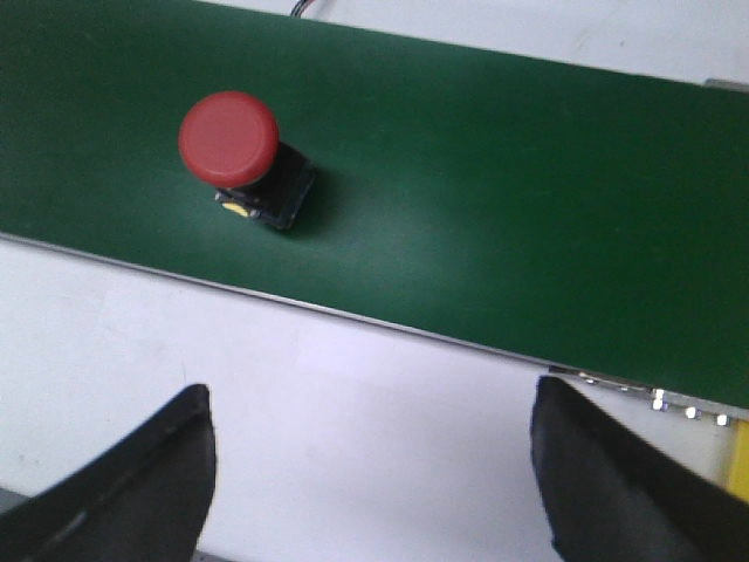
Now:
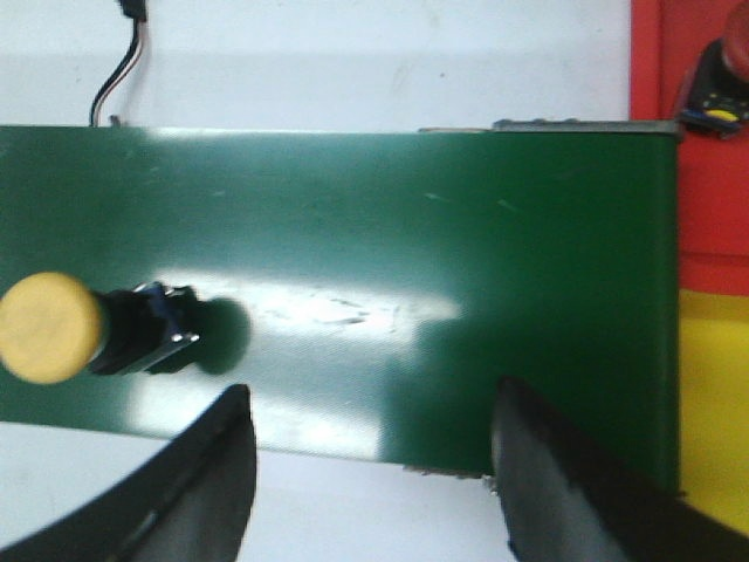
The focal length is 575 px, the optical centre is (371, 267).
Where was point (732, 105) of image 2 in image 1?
out of view
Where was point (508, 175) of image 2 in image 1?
[716, 129]
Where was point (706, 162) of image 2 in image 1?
out of view
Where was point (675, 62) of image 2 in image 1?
out of view
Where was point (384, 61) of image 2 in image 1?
[568, 22]
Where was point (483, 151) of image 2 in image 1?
[696, 104]
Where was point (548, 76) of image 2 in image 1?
[720, 63]
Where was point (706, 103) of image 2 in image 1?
out of view
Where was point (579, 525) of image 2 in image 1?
on the gripper
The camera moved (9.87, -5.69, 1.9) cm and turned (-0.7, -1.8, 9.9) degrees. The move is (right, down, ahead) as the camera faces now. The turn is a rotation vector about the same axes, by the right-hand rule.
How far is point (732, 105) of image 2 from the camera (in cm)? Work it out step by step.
Match in image 1: out of view, so can't triangulate
Estimated depth ≈ 26.6 cm
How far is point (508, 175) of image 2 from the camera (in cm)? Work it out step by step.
Match in image 1: (716, 129)
Lens distortion: small
Corrected for the turn = (716, 129) rotated by (0.7, 1.8, -9.9) degrees = (712, 59)
Shift in x = 712 − 508 = 204 px
Pixels from centre = 712 − 371 = 341 px
Depth = (focal length × move right − pixels from centre × move ahead) / shift = (575 × 9.87 − 341 × 1.9) / 204 = (5675.25 − 647.9) / 204 = 5027.35 / 204 = 24.6 cm
